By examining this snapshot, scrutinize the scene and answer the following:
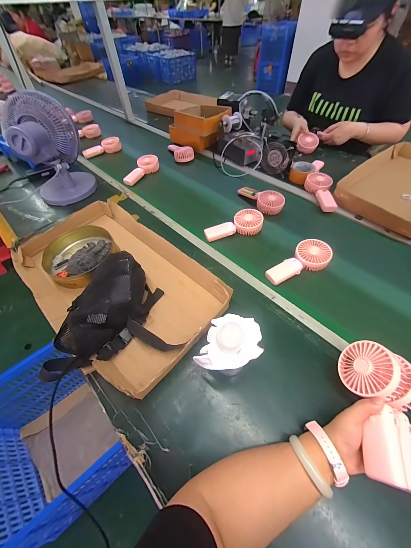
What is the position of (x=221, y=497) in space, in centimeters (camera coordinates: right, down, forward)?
(2.1, 28.8, 28.1)

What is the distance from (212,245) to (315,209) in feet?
1.242

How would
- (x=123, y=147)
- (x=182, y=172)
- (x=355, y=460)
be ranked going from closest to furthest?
(x=355, y=460)
(x=182, y=172)
(x=123, y=147)

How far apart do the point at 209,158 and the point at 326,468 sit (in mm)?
1044

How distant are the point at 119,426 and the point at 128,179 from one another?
2.681 ft

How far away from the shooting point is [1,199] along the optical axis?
0.847 metres

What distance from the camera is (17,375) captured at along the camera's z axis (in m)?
0.754

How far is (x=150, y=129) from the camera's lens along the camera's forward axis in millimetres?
1160

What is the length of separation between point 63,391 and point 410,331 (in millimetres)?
1261

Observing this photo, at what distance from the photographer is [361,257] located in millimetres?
592

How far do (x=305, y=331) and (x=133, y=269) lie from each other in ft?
1.388

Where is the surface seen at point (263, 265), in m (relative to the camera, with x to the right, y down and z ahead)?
(0.162, -0.024, 0.614)

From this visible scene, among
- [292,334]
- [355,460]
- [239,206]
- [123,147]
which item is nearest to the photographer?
[355,460]

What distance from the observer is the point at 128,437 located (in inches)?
14.95

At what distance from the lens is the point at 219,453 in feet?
1.190

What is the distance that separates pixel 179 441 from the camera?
1.228ft

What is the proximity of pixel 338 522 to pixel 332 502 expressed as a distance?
2.1cm

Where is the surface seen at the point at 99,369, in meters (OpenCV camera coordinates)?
(-0.197, 0.179, 0.407)

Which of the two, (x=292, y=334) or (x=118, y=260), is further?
(x=118, y=260)

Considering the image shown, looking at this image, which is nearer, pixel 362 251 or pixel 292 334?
pixel 292 334

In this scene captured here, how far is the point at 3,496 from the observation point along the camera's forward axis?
689 millimetres

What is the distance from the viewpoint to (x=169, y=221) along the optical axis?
0.728 m

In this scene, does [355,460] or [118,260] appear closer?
[355,460]
